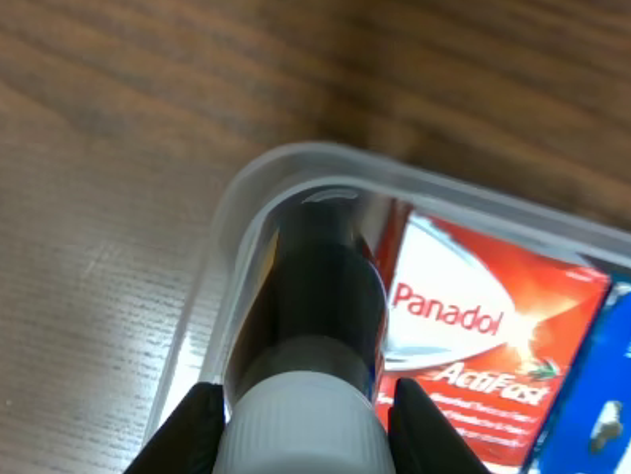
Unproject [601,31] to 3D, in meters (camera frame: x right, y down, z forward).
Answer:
(0.103, -0.074, 0.188)

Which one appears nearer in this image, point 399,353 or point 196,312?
point 399,353

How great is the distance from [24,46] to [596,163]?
215 millimetres

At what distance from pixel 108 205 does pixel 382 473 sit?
15.4cm

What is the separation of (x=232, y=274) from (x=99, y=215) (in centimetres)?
5.6

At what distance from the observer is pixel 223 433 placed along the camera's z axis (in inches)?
3.17

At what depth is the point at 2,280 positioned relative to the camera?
0.196m

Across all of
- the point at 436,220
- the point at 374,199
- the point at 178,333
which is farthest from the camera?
the point at 178,333

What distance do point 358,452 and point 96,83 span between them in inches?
6.41

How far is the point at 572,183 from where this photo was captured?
20.0 cm

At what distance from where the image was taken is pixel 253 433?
0.243ft

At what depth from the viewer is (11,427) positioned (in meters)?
0.210

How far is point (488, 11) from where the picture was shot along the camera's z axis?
184 millimetres

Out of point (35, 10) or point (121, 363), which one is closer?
point (35, 10)

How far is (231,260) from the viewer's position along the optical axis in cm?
19.9

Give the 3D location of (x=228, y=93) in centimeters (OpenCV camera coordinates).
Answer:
(-3.2, -5.2, 18.5)

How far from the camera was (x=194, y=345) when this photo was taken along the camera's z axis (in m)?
0.206

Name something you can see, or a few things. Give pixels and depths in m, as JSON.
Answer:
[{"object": "white cap", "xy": [305, 446], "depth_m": 0.072}, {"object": "Panadol packet", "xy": [477, 330], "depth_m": 0.168}]
